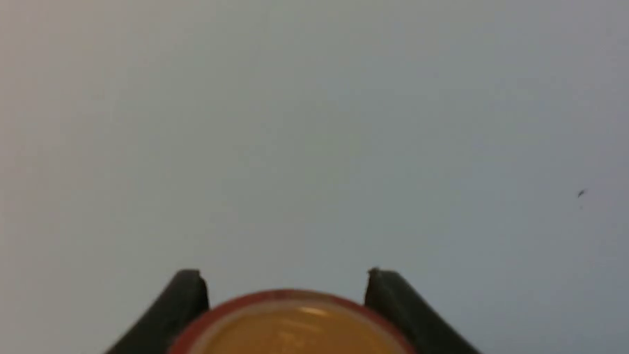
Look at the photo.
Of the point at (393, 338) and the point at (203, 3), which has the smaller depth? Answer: the point at (393, 338)
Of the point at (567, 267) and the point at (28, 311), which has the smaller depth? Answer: the point at (28, 311)
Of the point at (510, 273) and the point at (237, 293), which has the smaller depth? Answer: the point at (237, 293)
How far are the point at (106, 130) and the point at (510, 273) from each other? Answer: about 8.6 inches
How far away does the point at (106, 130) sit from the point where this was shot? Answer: about 9.1 inches
